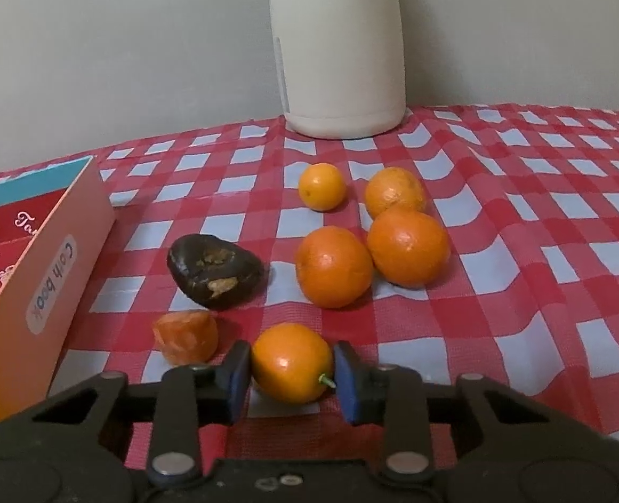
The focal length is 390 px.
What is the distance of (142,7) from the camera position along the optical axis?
400 mm

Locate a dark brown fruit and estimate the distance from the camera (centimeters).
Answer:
(213, 270), 19.2 centimeters

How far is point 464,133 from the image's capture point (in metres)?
0.35

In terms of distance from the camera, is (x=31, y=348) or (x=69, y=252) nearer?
(x=31, y=348)

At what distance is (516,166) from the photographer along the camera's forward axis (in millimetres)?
301

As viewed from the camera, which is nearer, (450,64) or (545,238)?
(545,238)

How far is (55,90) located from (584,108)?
74.8 cm

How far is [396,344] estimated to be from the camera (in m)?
0.17

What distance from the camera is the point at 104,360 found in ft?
0.59

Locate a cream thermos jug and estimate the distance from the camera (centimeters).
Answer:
(336, 22), 30.4 centimeters

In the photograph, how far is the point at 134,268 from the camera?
243 mm

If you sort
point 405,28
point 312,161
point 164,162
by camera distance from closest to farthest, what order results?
point 312,161 < point 164,162 < point 405,28

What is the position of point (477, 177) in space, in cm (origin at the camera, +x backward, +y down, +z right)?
(-25.9, -5.2, 11.8)

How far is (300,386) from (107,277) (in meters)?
0.17

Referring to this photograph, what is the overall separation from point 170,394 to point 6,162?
67.7cm

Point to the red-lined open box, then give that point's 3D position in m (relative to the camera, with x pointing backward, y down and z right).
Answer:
[50,278], at (-0.186, 0.015, -0.142)

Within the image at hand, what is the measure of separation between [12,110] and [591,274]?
726mm

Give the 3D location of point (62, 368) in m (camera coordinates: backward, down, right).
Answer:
(-0.177, 0.063, -0.132)

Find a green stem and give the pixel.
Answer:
[327,381]

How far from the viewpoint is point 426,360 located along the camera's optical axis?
164mm

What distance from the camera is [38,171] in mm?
266
